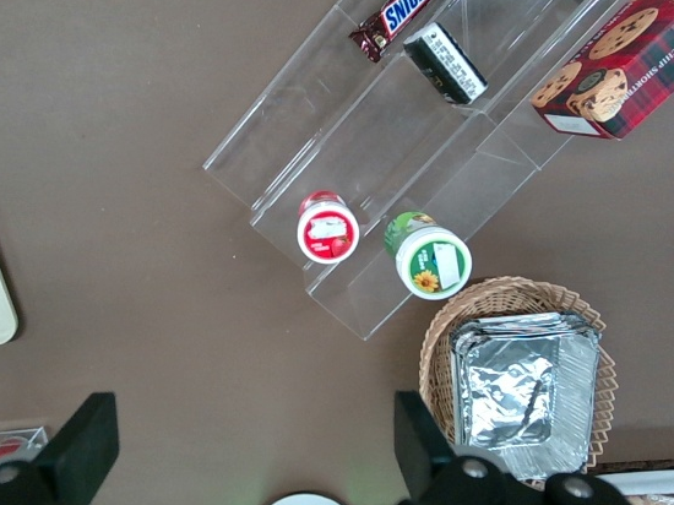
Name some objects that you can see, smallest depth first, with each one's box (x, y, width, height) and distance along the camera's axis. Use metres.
1. white tub with green label: [385, 212, 87, 88], 0.358 m
2. chocolate candy bar: [403, 23, 85, 81], 0.405 m
3. white tub with red label: [298, 191, 62, 74], 0.419 m
4. silver foil package: [451, 313, 148, 166], 0.590 m
5. wicker basket: [419, 277, 199, 191], 0.595 m

